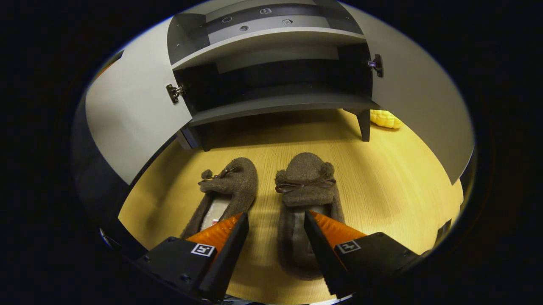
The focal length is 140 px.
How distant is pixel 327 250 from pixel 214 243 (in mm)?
86

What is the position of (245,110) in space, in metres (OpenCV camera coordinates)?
(-0.056, -0.106, 0.258)

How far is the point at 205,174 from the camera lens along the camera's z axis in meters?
0.210

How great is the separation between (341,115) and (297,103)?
0.258 metres

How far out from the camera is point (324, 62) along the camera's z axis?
0.356 m

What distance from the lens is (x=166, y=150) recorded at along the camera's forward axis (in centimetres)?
48.3

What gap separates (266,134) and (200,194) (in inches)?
10.25

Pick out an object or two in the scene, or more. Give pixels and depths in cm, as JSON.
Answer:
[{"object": "shoe cabinet", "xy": [271, 101], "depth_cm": 27.3}, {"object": "wooden floor", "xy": [382, 178], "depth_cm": 19.9}]

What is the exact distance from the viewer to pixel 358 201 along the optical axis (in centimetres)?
18.3

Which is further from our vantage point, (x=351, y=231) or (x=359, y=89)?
(x=359, y=89)

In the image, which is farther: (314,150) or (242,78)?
(242,78)

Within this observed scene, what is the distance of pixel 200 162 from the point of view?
0.357m

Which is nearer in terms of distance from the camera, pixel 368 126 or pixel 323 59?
pixel 368 126

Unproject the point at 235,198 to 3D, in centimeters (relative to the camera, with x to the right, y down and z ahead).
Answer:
(-5.5, 7.2, 18.5)

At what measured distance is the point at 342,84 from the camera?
13.44 inches

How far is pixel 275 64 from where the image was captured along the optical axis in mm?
393

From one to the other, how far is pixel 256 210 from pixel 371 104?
32.1 cm

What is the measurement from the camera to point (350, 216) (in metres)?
0.167
